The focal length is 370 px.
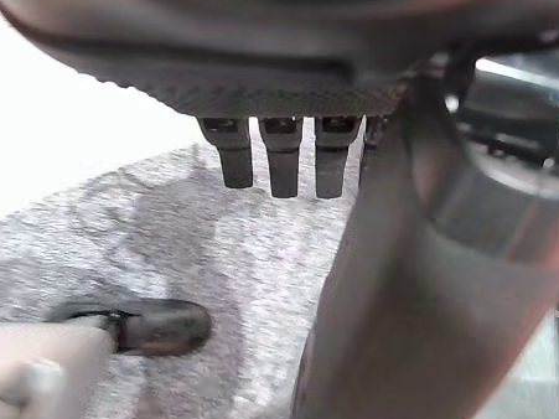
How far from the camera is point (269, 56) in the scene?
0.191ft

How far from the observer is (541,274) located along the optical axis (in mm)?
50

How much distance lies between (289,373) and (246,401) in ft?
0.208

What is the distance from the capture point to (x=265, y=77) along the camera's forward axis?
64 millimetres

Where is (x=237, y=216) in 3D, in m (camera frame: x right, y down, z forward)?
(-0.056, 0.010, 0.504)

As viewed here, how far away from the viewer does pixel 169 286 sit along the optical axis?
474 mm

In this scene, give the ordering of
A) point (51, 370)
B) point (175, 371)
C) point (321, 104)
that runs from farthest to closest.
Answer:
point (175, 371), point (51, 370), point (321, 104)

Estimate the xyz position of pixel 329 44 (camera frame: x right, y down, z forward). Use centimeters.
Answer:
(0.7, -2.4, 5.5)

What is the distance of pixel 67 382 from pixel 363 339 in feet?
0.826

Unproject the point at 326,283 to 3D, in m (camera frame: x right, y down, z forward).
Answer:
(0.010, 0.015, 0.076)

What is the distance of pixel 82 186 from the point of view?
1.532ft

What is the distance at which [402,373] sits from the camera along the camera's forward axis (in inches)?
2.55

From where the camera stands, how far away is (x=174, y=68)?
0.065 m

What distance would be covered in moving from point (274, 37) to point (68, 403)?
0.276 m

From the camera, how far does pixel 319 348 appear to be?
76mm

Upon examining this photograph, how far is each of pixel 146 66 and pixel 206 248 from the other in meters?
0.439

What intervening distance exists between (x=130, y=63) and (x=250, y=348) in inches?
18.51

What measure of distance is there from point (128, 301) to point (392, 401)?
1.454 ft

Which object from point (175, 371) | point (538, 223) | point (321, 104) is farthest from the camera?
point (175, 371)

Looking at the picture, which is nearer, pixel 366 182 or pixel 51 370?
pixel 366 182

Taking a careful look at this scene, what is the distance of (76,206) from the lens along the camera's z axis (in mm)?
463

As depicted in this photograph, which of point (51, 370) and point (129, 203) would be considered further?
point (129, 203)

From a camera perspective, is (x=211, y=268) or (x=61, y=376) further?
(x=211, y=268)
